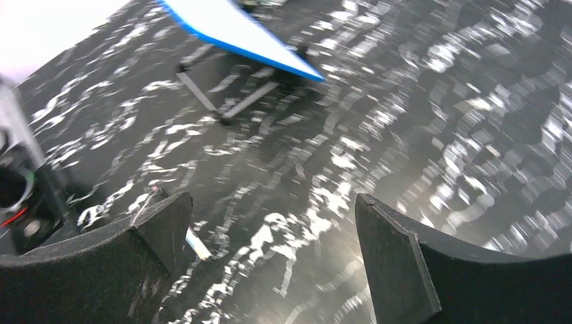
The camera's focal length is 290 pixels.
The depth of the spot at pixel (208, 172) is 39.8 cm.
The spot at pixel (537, 107) appears at a camera distance of 34.4 cm.
Of the spot at pixel (122, 293) and the spot at pixel (473, 39), the camera is farther from the spot at pixel (473, 39).
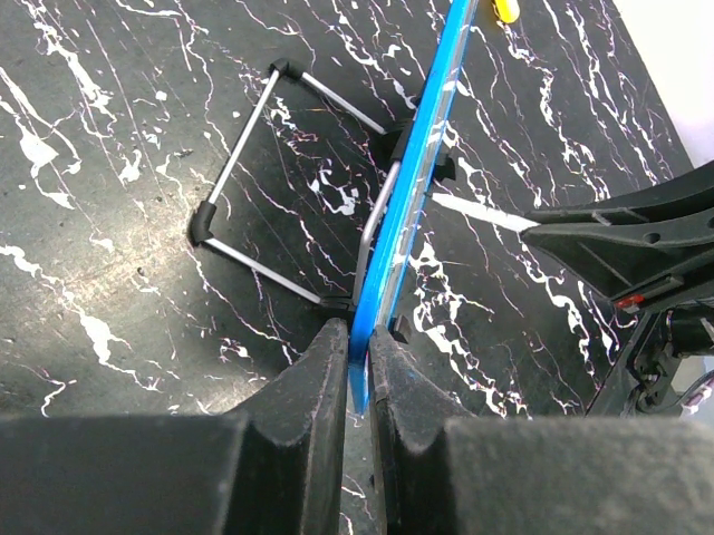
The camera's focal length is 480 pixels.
The depth of the spot at pixel (534, 415) is 44.4 cm.
The spot at pixel (392, 151) appears at a camera distance of 39.5 cm.
Of the spot at pixel (500, 37) and the spot at pixel (156, 326), the camera is farther from the spot at pixel (500, 37).
